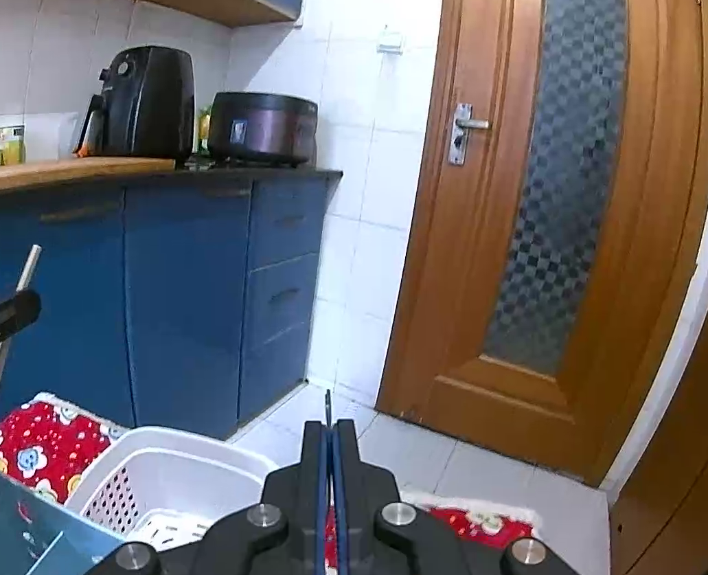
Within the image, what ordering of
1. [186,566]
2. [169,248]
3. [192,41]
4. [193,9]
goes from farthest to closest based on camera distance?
[192,41] → [193,9] → [169,248] → [186,566]

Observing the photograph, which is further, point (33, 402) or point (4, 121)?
point (4, 121)

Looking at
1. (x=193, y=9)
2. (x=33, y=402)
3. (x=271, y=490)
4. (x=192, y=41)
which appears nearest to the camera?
(x=271, y=490)

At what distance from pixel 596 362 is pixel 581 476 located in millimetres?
421

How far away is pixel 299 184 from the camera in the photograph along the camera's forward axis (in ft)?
3.859

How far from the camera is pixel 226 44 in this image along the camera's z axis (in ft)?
4.463

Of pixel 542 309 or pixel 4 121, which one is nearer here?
pixel 4 121

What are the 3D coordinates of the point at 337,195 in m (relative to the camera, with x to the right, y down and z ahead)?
(-0.051, -0.301, 1.354)

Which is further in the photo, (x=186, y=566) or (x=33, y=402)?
(x=33, y=402)

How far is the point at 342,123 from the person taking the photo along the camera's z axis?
129.0cm

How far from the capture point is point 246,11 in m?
1.142

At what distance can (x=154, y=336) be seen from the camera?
2.658ft

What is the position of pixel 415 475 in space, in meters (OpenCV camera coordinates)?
(0.191, 0.561, 1.170)

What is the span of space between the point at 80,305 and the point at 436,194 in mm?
964

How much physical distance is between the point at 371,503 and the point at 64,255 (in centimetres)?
68.4

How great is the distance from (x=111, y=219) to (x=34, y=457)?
0.457 meters

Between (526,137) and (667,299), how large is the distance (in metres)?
0.612

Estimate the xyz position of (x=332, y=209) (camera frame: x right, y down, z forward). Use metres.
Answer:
(-0.070, -0.256, 1.373)

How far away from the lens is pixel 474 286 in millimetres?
1213

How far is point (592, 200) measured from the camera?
3.364ft

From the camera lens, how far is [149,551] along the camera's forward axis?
0.057 metres

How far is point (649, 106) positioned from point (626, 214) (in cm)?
32.8

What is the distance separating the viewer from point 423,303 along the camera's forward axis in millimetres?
1289
